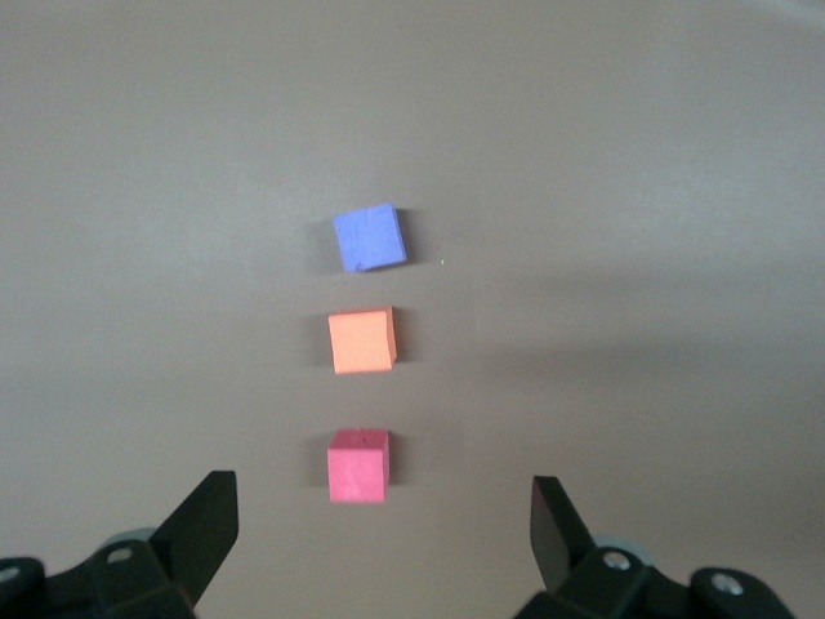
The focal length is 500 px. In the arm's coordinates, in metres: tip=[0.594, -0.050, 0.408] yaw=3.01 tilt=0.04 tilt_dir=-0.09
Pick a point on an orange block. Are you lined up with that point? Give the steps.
Orange block: at (362, 335)
Where the gripper would land: (421, 337)
Offset right in the image ≈ -0.057 m
Offset up in the image ≈ 0.011 m
Image right, in the arm's axes = (cos(yaw), sin(yaw)) = (cos(3.01), sin(3.01)) = (-0.991, 0.131)
Image up, in the arm's axes = (-sin(yaw), cos(yaw)) = (-0.131, -0.991)
Move = offset right * image right + offset up * image up = -0.057 * (-0.991, 0.131) + 0.011 * (-0.131, -0.991) = (0.055, -0.018) m
Goal = tip + move = (0.594, -0.050) + (0.055, -0.018) = (0.649, -0.068) m
Length of the move = sqrt(0.055^2 + (-0.018)^2) = 0.058 m
Lined up (within 0.02 m)? 0.058 >= 0.02, so no
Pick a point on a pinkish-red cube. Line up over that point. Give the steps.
Pinkish-red cube: at (356, 451)
Where the gripper would land: (421, 337)
Offset right in the image ≈ -0.069 m
Offset up in the image ≈ -0.115 m
Image right, in the arm's axes = (cos(yaw), sin(yaw)) = (cos(3.01), sin(3.01)) = (-0.991, 0.131)
Image up, in the arm's axes = (-sin(yaw), cos(yaw)) = (-0.131, -0.991)
Move = offset right * image right + offset up * image up = -0.069 * (-0.991, 0.131) + (-0.115) * (-0.131, -0.991) = (0.083, 0.105) m
Goal = tip + move = (0.594, -0.050) + (0.083, 0.105) = (0.677, 0.055) m
Length of the move = sqrt(0.083^2 + 0.105^2) = 0.134 m
Lined up before moving (within 0.02 m)? 0.134 >= 0.02, so no
